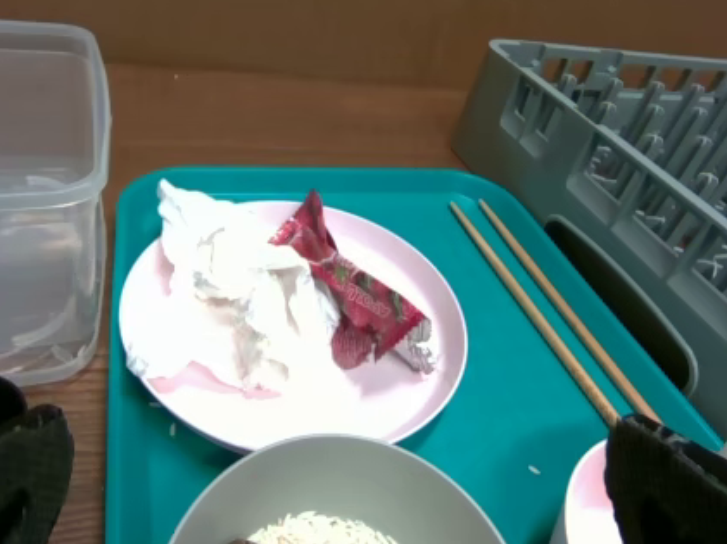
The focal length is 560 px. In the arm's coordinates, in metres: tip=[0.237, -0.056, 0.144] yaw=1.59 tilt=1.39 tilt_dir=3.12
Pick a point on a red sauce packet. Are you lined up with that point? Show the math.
Red sauce packet: at (380, 316)
Going straight down, the gripper lands: below the image
Gap right in the image: about 0.044 m
Gap up in the image: about 0.147 m
Image right, in the arm's axes = (cos(yaw), sin(yaw)) = (cos(1.59), sin(1.59)) = (-0.019, 1.000)
Image up, in the arm's axes = (-sin(yaw), cos(yaw)) = (-1.000, -0.019)
Move = gap right * image right + gap up * image up = 0.044 * (-0.019, 1.000) + 0.147 * (-1.000, -0.019) = (-0.148, 0.041) m
New position = tip + move = (0.237, -0.056) + (-0.148, 0.041) = (0.089, -0.015) m
Length of the move = sqrt((-0.148)^2 + 0.041^2) = 0.154 m
Lined up (within 0.02 m)? 0.154 >= 0.02, so no
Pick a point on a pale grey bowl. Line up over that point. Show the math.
Pale grey bowl: at (349, 477)
Going straight down, the gripper lands: below the image
Gap right in the image: about 0.028 m
Gap up in the image: about 0.062 m
Image right, in the arm's axes = (cos(yaw), sin(yaw)) = (cos(1.59), sin(1.59)) = (-0.019, 1.000)
Image up, in the arm's axes = (-sin(yaw), cos(yaw)) = (-1.000, -0.019)
Move = gap right * image right + gap up * image up = 0.028 * (-0.019, 1.000) + 0.062 * (-1.000, -0.019) = (-0.063, 0.027) m
New position = tip + move = (0.237, -0.056) + (-0.063, 0.027) = (0.174, -0.029) m
Length of the move = sqrt((-0.063)^2 + 0.027^2) = 0.069 m
Already lined up (within 0.02 m)? 0.069 >= 0.02, so no
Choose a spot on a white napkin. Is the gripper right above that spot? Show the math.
White napkin: at (254, 316)
Going straight down, the gripper lands: below the image
Gap right in the image: about -0.019 m
Gap up in the image: about 0.146 m
Image right, in the arm's axes = (cos(yaw), sin(yaw)) = (cos(1.59), sin(1.59)) = (-0.019, 1.000)
Image up, in the arm's axes = (-sin(yaw), cos(yaw)) = (-1.000, -0.019)
Move = gap right * image right + gap up * image up = -0.019 * (-0.019, 1.000) + 0.146 * (-1.000, -0.019) = (-0.146, -0.022) m
New position = tip + move = (0.237, -0.056) + (-0.146, -0.022) = (0.091, -0.078) m
Length of the move = sqrt((-0.146)^2 + (-0.022)^2) = 0.148 m
Lined up (within 0.02 m)? 0.148 >= 0.02, so no
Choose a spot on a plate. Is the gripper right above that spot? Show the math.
Plate: at (377, 403)
Going straight down, the gripper lands: below the image
Gap right in the image: about 0.048 m
Gap up in the image: about 0.119 m
Image right, in the arm's axes = (cos(yaw), sin(yaw)) = (cos(1.59), sin(1.59)) = (-0.019, 1.000)
Image up, in the arm's axes = (-sin(yaw), cos(yaw)) = (-1.000, -0.019)
Move = gap right * image right + gap up * image up = 0.048 * (-0.019, 1.000) + 0.119 * (-1.000, -0.019) = (-0.120, 0.046) m
New position = tip + move = (0.237, -0.056) + (-0.120, 0.046) = (0.117, -0.010) m
Length of the move = sqrt((-0.120)^2 + 0.046^2) = 0.129 m
Lined up (within 0.02 m)? 0.129 >= 0.02, so no
